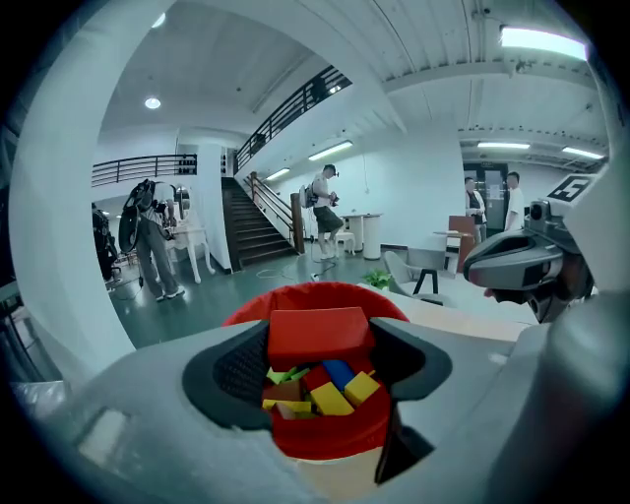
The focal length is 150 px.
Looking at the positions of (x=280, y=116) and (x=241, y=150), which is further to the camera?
(x=241, y=150)

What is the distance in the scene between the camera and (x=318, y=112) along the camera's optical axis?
82.17 inches

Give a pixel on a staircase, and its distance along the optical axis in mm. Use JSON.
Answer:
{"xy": [251, 226], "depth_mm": 3256}

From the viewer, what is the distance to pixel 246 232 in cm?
304.1

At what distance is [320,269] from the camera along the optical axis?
2.195 m

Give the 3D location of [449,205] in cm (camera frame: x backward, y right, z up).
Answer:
(-206.3, 232.3, 75.9)

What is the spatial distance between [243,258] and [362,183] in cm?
291.7

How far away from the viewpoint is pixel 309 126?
8.047 ft

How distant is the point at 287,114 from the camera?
269.0 centimetres

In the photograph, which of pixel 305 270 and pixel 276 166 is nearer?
pixel 305 270

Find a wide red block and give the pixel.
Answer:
(320, 337)

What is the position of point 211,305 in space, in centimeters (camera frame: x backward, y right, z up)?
(-130.3, -110.8, -60.0)

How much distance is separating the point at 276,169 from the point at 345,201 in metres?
2.605

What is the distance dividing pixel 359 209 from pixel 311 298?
340.7 cm

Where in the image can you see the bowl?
[330, 438]

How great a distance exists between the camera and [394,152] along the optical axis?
2.482m

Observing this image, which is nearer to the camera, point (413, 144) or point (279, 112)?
point (413, 144)

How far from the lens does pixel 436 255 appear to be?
7.177 ft

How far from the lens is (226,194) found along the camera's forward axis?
1.940 metres

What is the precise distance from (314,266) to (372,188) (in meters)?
2.123
